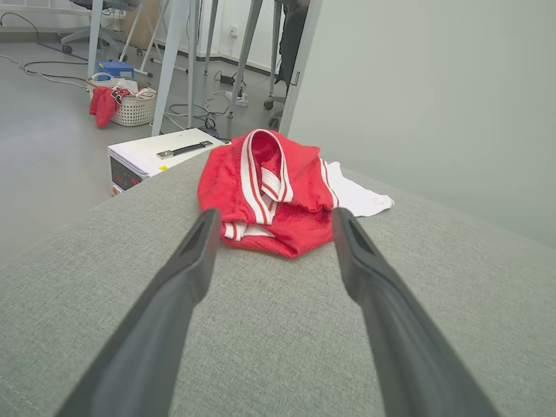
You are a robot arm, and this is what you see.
Depth of the point at x=223, y=116 from the viewer in centimeters? Answer in JSON.
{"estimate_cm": 167.3}
Between the point at x=179, y=205 and the point at x=33, y=341, which is nearer the lens? Answer in JSON.
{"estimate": "point at x=33, y=341"}
From the camera, how far is the point at x=97, y=98 in centimeters? Answer in JSON.
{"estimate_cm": 115.6}
Tell me the distance between the camera and the point at x=457, y=43. Use centimeters. Answer in JSON.
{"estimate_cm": 55.1}
Camera-to-point at x=494, y=319 range in centimeters? Answer in JSON.
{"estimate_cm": 27.7}
Estimate how far from the lens the point at x=15, y=49 is. Use centimeters. Answer in JSON.
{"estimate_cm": 187.7}
Distance, the point at x=457, y=43 to the point at x=179, y=205 in centimeters? Answer in JSON.
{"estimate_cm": 61.5}
